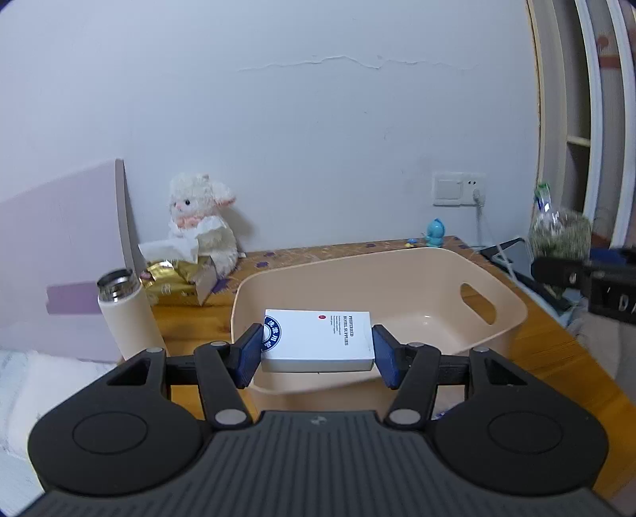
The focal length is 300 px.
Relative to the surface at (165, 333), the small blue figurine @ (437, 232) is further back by 9 in.
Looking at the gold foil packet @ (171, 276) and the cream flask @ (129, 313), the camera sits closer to the cream flask.
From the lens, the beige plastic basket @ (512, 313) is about 11 in away.
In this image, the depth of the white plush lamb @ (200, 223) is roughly 23 in.
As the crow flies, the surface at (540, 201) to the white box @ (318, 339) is 7 in.
